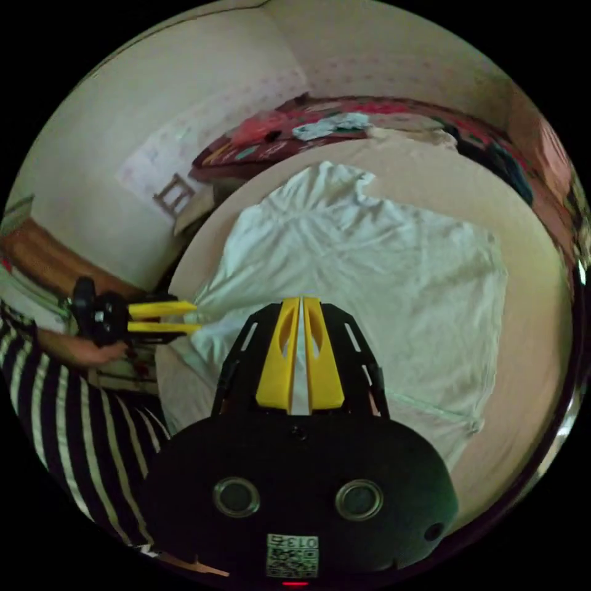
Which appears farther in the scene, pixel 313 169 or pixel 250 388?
pixel 313 169

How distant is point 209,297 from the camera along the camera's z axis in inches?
13.94

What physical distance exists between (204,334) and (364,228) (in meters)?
0.363

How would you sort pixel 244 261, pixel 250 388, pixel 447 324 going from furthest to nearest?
pixel 244 261, pixel 447 324, pixel 250 388

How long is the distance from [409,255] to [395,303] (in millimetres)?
87

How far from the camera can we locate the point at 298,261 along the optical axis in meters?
0.308

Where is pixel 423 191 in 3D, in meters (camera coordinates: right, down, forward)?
(0.275, -0.237, 0.272)

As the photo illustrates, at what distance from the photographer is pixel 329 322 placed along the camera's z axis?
95 mm

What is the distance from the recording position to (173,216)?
1477mm

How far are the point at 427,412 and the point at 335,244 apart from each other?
0.298 metres

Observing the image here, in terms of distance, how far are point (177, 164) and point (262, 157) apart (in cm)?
128.5

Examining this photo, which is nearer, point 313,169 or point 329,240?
point 329,240

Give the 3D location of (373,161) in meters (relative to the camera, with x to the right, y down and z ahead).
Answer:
(0.208, -0.379, 0.354)

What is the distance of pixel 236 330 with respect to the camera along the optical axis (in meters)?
0.294

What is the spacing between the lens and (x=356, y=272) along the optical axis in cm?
26.3

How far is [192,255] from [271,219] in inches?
11.05

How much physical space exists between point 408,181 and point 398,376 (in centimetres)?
40.8

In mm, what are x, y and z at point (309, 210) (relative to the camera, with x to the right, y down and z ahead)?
(25, -196, 348)

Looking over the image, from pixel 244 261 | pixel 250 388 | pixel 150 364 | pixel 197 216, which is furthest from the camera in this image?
pixel 197 216

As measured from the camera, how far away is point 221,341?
0.292 m

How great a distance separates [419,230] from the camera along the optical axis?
0.814 feet

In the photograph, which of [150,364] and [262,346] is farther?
[150,364]

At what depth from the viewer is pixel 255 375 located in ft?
0.224
